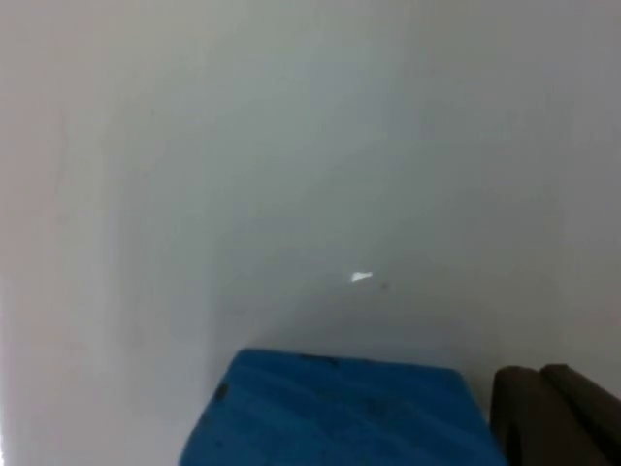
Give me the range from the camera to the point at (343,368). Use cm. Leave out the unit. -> 13.0
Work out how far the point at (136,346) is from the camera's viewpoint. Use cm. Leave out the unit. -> 14.3
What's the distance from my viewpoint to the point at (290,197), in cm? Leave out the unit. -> 13.5
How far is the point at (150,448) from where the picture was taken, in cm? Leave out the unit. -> 14.6
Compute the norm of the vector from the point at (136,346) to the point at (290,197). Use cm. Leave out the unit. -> 5.2
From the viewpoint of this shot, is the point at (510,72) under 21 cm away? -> yes
